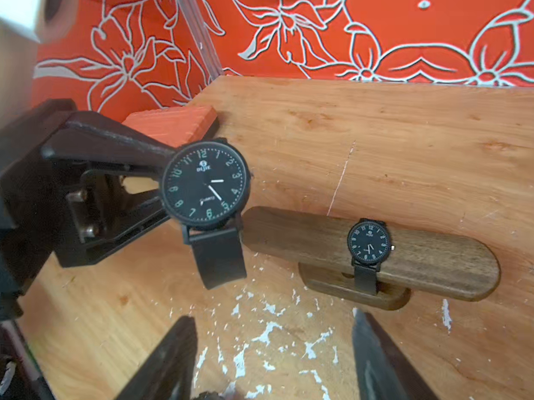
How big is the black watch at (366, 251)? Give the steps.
Real size ≈ 5.4 cm
Opposite edges: (355, 284), (377, 220)
Size in pixels = sqrt((377 - 355)^2 + (284 - 220)^2) = 68 px
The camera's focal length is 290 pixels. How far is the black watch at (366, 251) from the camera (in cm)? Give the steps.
Depth = focal length * real size / size in pixels = 290 * 5.4 / 68 = 23.0 cm
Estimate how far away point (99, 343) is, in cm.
32.0
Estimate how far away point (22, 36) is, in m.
0.119
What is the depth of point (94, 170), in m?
0.119
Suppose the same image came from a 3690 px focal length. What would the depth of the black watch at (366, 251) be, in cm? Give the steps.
Depth = focal length * real size / size in pixels = 3690 * 5.4 / 68 = 293.0 cm
